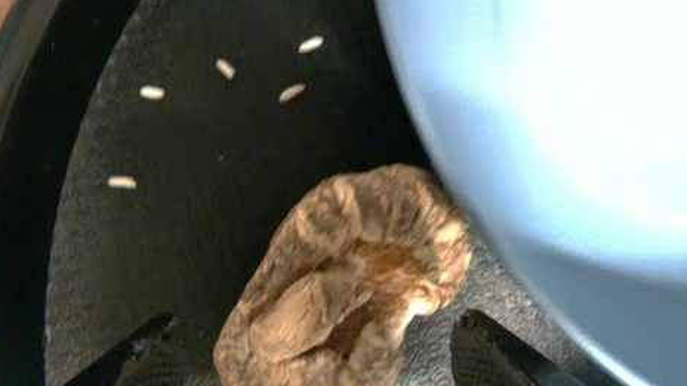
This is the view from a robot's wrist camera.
How far back from the lens is the light blue bowl at pixel [582, 123] (centimeters)?
13.7 cm.
Is the distance from the camera to pixel [85, 0] smaller than the distance from the camera to pixel [465, 306]? (Y/N)
Y.
From this vantage point, how far off is the round black tray at pixel [5, 197] (centimeters)?
11.0 cm.
Camera-to-pixel [126, 206] range (centimeters)?
12.5 cm.
